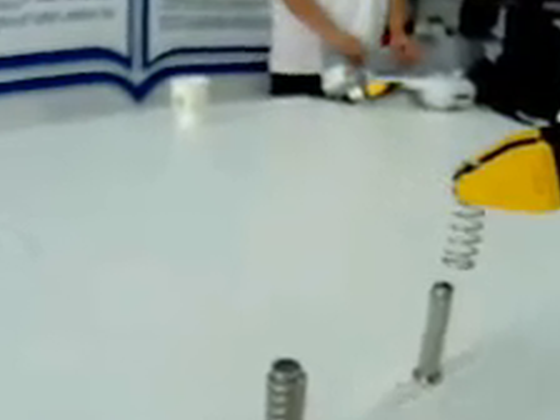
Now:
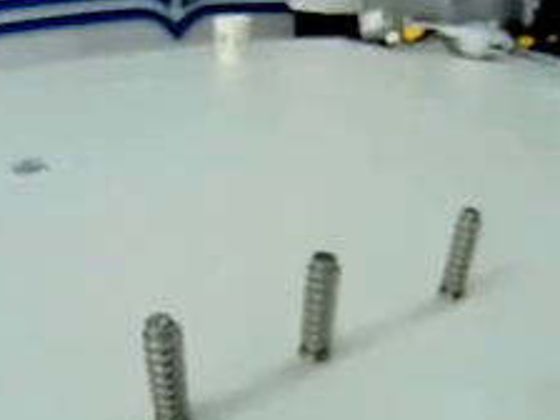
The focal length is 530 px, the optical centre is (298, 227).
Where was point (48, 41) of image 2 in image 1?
[9, 105]
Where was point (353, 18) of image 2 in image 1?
[316, 76]
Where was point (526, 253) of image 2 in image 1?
[509, 326]
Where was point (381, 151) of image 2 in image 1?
[346, 219]
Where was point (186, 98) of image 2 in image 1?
[141, 168]
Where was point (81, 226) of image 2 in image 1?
[24, 317]
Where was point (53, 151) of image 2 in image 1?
[2, 228]
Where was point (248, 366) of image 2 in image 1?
out of view
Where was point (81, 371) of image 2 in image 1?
out of view
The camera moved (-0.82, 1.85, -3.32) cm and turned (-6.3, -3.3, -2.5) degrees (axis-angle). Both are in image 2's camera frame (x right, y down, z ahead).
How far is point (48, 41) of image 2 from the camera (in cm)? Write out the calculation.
In image 1: (9, 105)
Lens distortion: too large to triangulate
Estimated depth ~ 191.0 cm
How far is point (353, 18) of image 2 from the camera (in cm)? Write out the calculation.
In image 1: (316, 76)
Lens distortion: too large to triangulate
Estimated depth ~ 158.1 cm
